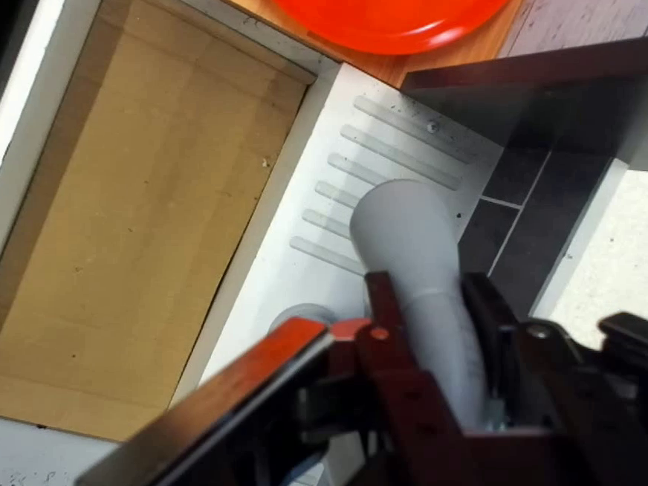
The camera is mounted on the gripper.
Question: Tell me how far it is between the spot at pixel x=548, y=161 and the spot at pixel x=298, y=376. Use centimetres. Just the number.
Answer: 22.3

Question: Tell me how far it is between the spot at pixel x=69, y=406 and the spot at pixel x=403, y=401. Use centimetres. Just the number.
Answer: 39.5

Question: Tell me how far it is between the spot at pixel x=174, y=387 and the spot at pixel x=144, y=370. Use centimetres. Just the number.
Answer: 2.8

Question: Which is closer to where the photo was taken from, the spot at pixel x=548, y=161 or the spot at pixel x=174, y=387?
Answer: spot at pixel x=548, y=161

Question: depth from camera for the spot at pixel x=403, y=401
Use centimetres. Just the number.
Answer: 9.5

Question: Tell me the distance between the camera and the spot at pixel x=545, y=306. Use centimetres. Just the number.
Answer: 25.0

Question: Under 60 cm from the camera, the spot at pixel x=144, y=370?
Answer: yes

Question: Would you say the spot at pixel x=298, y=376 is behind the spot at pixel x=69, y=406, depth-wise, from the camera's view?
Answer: no

